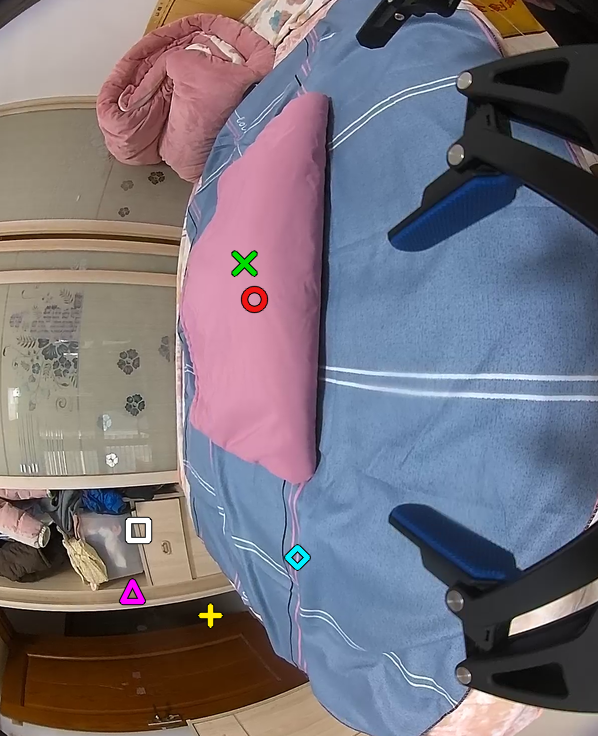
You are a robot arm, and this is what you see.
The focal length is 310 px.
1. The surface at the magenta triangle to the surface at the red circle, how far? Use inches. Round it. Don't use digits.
fifty-five inches
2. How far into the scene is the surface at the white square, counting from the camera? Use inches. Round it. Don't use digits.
forty-one inches
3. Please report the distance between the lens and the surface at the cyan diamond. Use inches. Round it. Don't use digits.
thirteen inches
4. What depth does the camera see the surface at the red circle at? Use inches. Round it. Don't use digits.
fourteen inches
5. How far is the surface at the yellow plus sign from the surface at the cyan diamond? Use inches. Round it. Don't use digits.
ninety-six inches
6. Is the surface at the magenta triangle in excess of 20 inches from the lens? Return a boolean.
true
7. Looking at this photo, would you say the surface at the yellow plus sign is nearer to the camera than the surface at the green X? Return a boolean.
false
